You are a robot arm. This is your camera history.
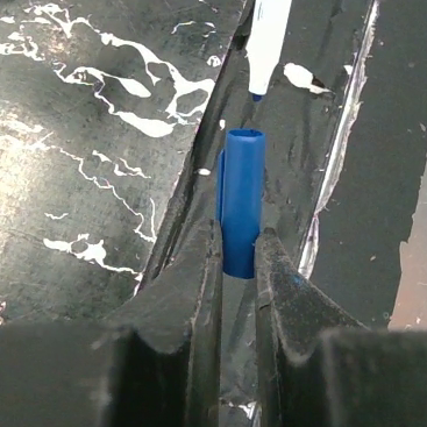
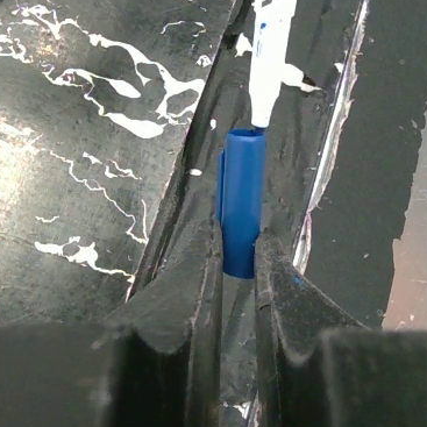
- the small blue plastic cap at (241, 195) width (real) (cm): 1.2
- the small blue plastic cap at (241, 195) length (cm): 4.1
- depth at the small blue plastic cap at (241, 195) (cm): 13.6
